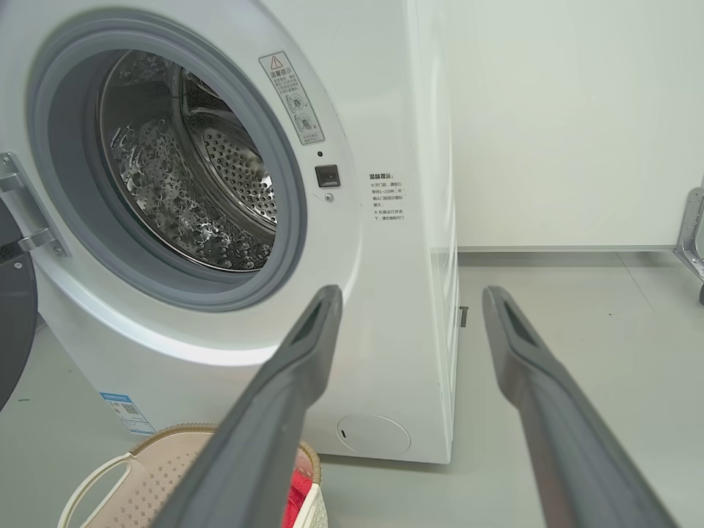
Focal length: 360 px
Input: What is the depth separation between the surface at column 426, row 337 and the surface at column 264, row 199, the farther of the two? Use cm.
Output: 33.8 centimeters.
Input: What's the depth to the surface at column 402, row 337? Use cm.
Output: 39.2 centimeters.
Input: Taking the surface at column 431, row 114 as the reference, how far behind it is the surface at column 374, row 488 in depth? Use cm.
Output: 17.1 centimeters.
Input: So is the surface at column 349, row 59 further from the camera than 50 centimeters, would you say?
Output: No.
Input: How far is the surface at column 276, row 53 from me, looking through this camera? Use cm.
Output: 29.6 centimeters.
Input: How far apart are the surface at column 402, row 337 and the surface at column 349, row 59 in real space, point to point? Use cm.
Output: 26.9 centimeters.
